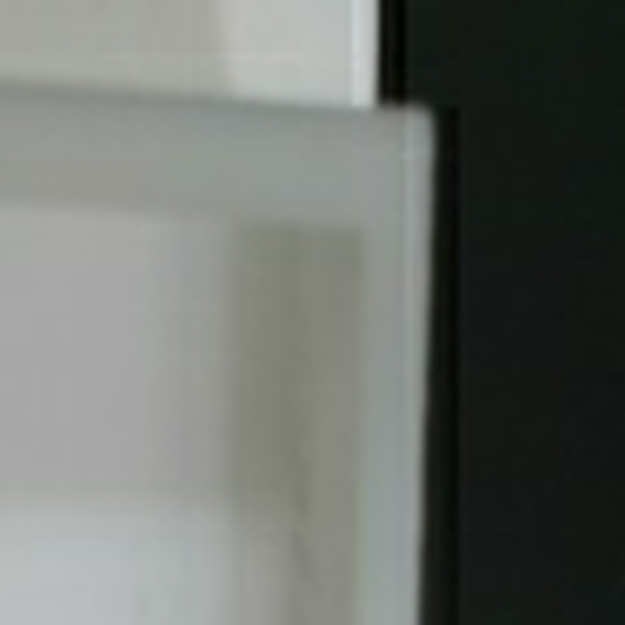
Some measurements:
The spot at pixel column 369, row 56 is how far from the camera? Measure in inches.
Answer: The depth is 6.2 in.
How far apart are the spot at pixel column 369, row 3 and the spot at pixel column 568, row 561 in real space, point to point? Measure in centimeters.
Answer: approx 7.6 cm
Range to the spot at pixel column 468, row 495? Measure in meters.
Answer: 0.192 m, roughly.
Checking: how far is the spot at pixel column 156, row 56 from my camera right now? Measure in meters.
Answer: About 0.151 m from the camera.
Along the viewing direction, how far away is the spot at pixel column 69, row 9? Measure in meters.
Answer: About 0.148 m.
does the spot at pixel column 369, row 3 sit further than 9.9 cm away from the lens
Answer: Yes.
